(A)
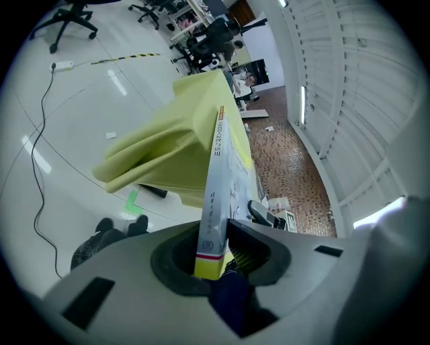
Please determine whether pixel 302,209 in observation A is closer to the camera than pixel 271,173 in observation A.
yep
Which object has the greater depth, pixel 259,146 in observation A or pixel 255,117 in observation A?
pixel 255,117 in observation A
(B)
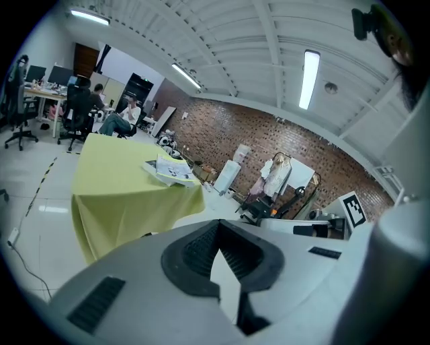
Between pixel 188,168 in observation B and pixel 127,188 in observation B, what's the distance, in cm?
35 cm
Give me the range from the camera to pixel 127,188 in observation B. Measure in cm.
29 cm
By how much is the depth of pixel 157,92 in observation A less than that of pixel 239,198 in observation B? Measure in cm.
179 cm
